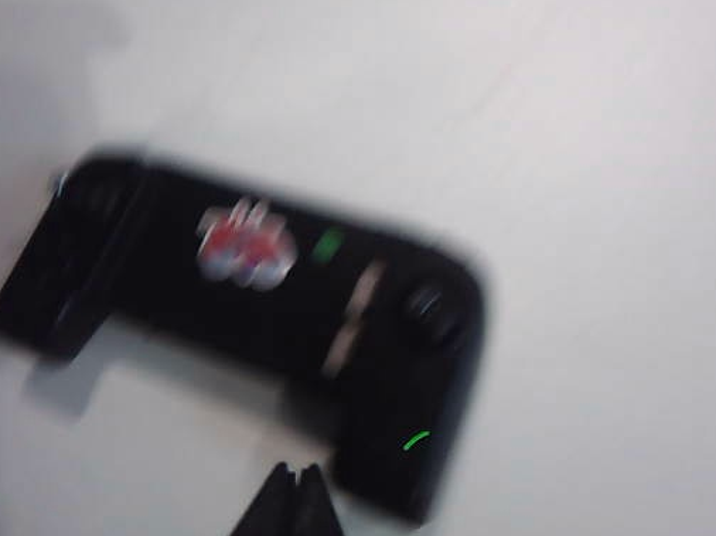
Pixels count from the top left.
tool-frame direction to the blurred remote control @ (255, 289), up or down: down
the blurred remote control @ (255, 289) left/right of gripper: left
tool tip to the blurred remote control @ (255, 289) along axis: 16.4 centimeters
